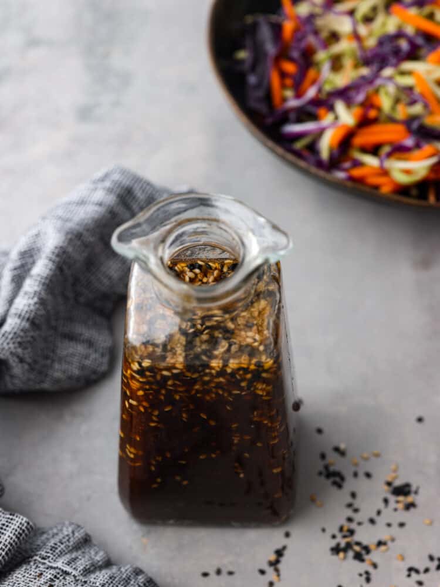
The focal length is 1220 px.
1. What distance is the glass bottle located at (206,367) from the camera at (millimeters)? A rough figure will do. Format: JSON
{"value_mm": 446}
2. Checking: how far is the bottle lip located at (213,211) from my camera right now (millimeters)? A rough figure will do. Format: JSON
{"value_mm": 444}
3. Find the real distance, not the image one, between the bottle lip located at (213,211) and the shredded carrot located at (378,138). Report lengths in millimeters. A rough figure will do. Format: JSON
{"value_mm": 176}
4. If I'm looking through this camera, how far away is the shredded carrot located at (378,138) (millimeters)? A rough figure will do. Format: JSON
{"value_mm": 595}
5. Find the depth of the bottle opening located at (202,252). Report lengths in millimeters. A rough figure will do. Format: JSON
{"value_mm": 466}
